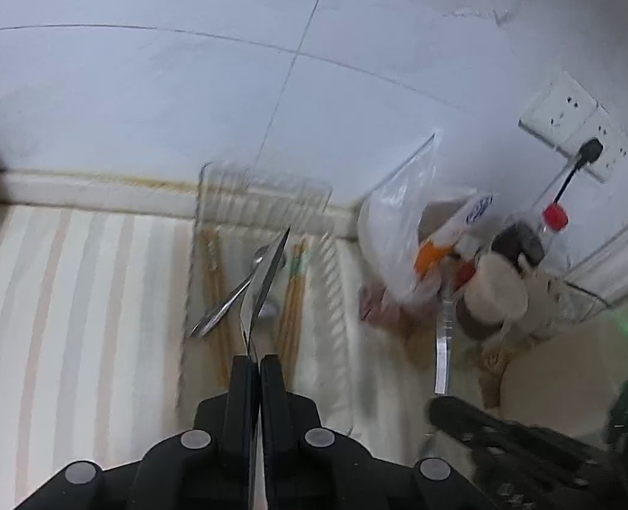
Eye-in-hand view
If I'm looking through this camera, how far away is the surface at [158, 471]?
Maybe 2.3 inches.

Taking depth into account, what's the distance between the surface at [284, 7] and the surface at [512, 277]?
Around 12.9 inches.

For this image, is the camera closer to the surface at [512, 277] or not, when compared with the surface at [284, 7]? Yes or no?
No

